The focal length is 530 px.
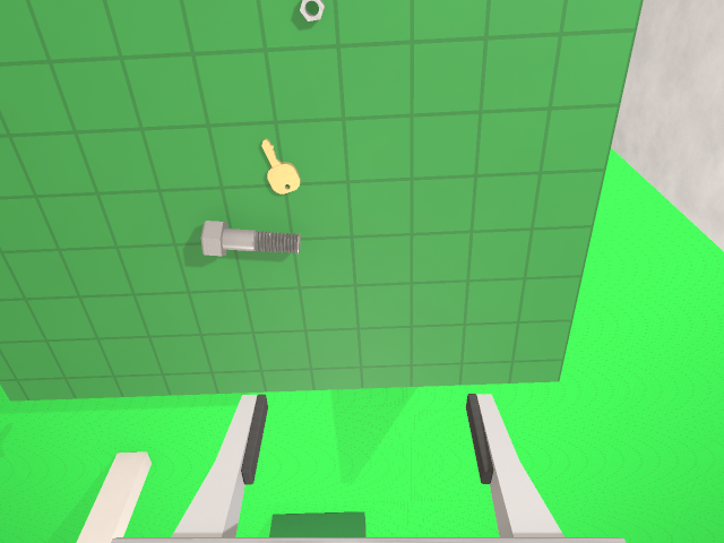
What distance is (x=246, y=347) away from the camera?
1.526ft

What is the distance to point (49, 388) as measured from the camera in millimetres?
493

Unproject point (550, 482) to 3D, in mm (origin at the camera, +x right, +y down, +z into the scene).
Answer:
(631, 707, 1767)

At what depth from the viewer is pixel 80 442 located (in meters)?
1.65

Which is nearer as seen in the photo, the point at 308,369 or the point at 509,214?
the point at 509,214

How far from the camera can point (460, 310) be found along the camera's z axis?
0.44m

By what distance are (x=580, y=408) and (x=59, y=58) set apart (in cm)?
159.0

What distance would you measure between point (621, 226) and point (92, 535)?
1594 mm

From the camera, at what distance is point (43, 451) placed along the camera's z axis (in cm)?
167.9

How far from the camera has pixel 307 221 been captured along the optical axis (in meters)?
0.40

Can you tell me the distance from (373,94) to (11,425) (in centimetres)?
176.2

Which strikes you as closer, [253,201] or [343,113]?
[343,113]

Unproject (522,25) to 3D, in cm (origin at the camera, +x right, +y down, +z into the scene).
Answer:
(9.7, -14.9, 32.0)

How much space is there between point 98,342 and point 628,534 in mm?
2117

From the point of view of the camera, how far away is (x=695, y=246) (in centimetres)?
125.2

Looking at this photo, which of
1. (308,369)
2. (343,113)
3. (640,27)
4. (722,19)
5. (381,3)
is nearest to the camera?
(381,3)

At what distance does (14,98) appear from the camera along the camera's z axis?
1.130ft

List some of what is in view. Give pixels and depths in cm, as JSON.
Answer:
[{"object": "nut", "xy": [310, 16], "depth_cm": 31.1}, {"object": "bolt", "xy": [244, 240], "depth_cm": 38.2}, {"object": "key", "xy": [281, 171], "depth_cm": 36.9}]
